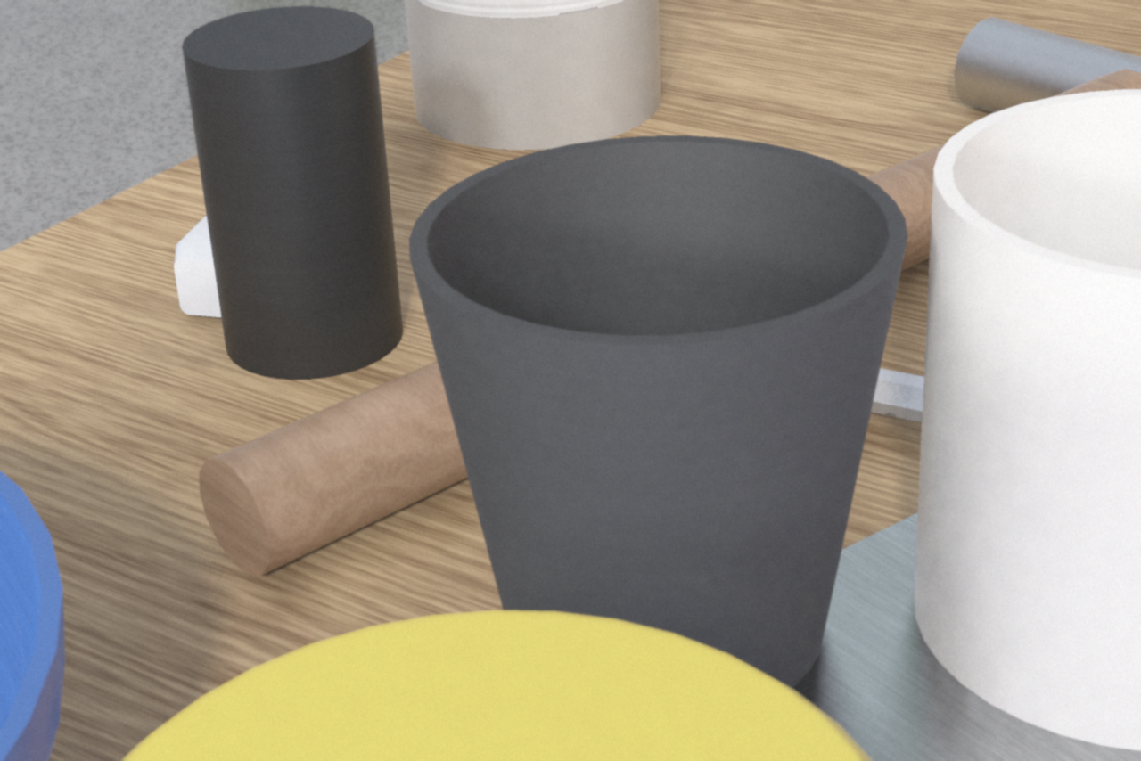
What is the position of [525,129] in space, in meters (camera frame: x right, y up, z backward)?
(-0.013, 0.073, -0.577)

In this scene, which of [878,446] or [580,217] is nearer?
[580,217]

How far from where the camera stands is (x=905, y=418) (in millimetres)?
428

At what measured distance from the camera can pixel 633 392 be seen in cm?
29.8

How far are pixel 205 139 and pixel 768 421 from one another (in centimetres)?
18.7

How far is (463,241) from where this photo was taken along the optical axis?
34.6 centimetres

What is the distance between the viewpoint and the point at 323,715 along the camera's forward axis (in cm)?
17.1

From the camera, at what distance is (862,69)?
24.64 inches

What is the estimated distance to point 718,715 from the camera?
0.169 metres

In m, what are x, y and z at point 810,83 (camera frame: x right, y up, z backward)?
(0.075, 0.092, -0.618)

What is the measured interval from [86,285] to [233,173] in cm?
9.0

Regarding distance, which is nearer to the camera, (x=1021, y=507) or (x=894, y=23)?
(x=1021, y=507)

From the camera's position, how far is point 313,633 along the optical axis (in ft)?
1.231

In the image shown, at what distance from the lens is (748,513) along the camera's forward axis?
31.6 centimetres

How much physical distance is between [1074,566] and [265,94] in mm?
205

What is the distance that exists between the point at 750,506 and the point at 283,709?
0.501 feet
